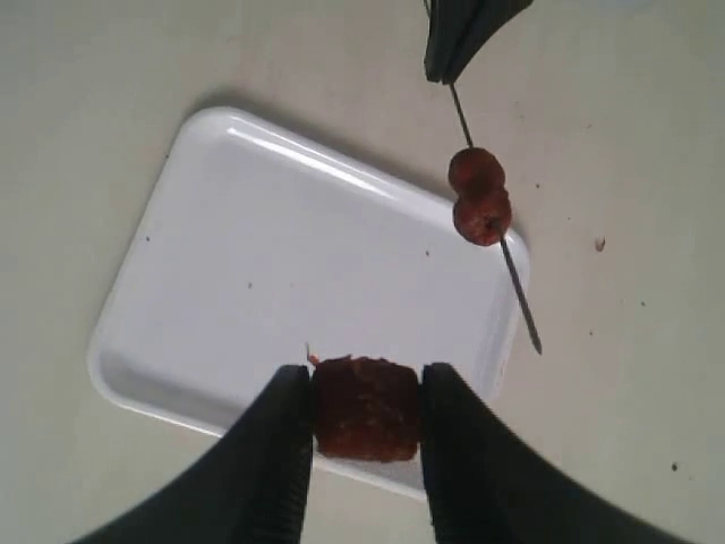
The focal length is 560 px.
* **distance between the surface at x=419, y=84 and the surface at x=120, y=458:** 31.8 cm.
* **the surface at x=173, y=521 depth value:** 6.5 cm.
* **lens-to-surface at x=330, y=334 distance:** 37.3 cm.
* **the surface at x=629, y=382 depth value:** 42.6 cm.
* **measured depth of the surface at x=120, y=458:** 33.2 cm.
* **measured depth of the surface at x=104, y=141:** 35.4 cm.
